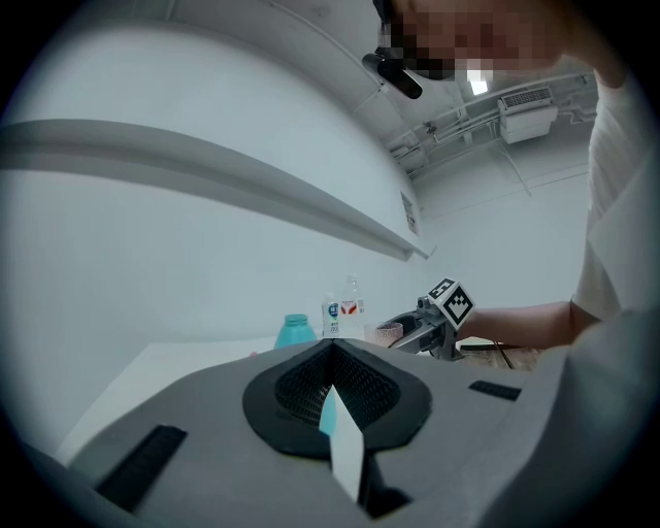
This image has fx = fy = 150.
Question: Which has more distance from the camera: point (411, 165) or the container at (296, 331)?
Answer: point (411, 165)

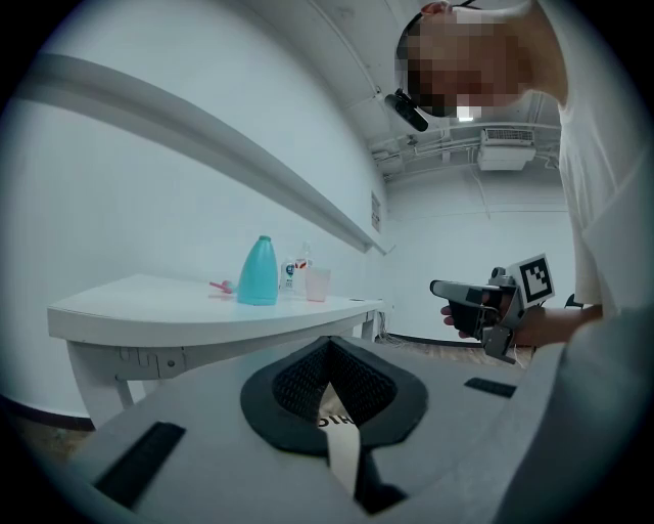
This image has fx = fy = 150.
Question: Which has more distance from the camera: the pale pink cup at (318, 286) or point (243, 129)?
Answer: point (243, 129)

